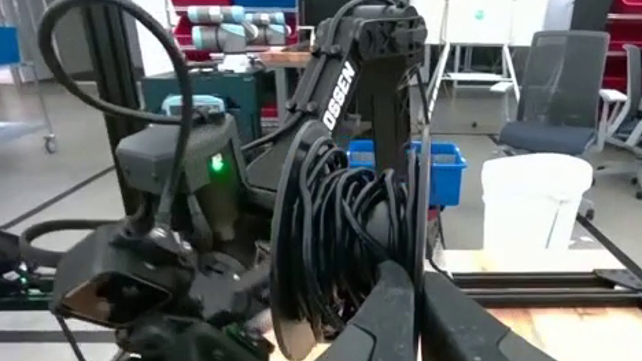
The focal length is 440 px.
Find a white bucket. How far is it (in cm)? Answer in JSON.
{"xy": [538, 183], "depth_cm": 167.5}
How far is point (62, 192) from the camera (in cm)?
307.4
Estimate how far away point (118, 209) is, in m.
2.834
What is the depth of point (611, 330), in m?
0.618
